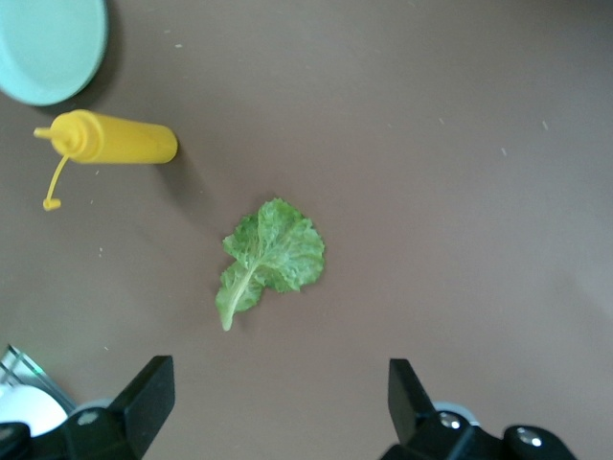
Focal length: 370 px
Length of the straight line joining the spot at column 200, row 195 and the table @ column 277, row 407? (in cm) Answer: About 30.5 cm.
Length of the straight line joining the spot at column 386, row 316 and the spot at column 62, row 118? (in cm) Answer: About 39.5 cm.
Length of the straight line joining the spot at column 112, row 55 and the spot at column 551, row 102? (in cm) Answer: About 51.4 cm.
Length of the straight line joining the spot at column 442, row 145 and the spot at column 380, row 341? (in cm) Answer: About 24.3 cm.
Along the viewing direction, how far away is the table @ column 277, row 407? (in cm) Answer: About 50.5 cm.
Given the spot at column 62, row 118 and the spot at column 380, row 341, return the one farther from the camera. Answer: The spot at column 380, row 341.
